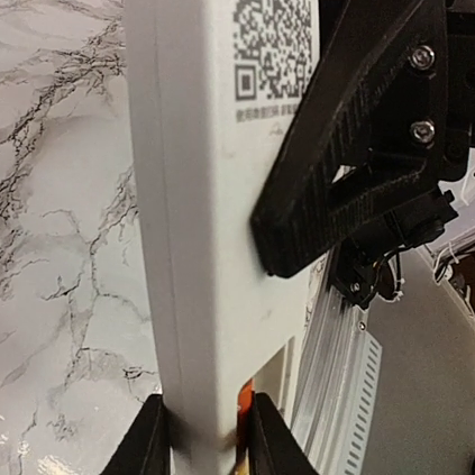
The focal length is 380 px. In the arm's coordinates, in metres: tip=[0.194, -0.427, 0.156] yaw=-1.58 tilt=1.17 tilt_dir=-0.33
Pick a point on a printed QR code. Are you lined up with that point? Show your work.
Printed QR code: at (273, 14)
Spot straight below the gripper: (65, 428)
Error right in the image ~ -0.038 m (measured in the arm's xy plane; from this camera angle, the point appears right of the landing spot)
Error up in the image ~ 0.044 m
Image right, in the arm's axes = (cos(yaw), sin(yaw)) = (cos(-1.58), sin(-1.58)) = (-0.009, -1.000)
Image up, in the arm's axes = (-sin(yaw), cos(yaw)) = (1.000, -0.009)
Move = error right * image right + error up * image up = -0.038 * (-0.009, -1.000) + 0.044 * (1.000, -0.009) = (0.044, 0.038) m
New position = tip + move = (0.194, -0.427) + (0.044, 0.038) = (0.238, -0.389) m
Distance to move = sqrt(0.044**2 + 0.038**2) = 0.058 m
Lined up (within 0.02 m)? 0.058 >= 0.02, so no
